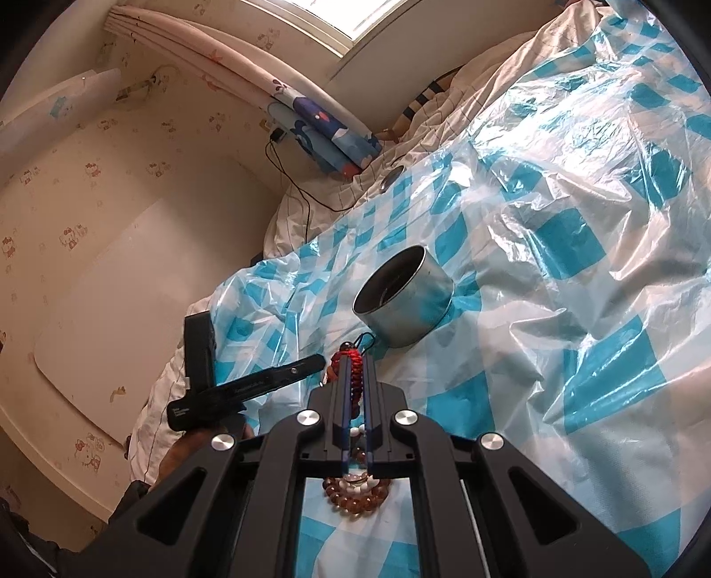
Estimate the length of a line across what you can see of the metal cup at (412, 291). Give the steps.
Physical size: about 8.9 cm
Edge pixels: (370, 329), (441, 267)
Size in the image = sqrt((441 - 370)^2 + (329 - 267)^2) = 94 px
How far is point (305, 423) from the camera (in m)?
0.071
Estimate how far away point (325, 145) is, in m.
0.880
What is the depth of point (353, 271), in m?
0.442
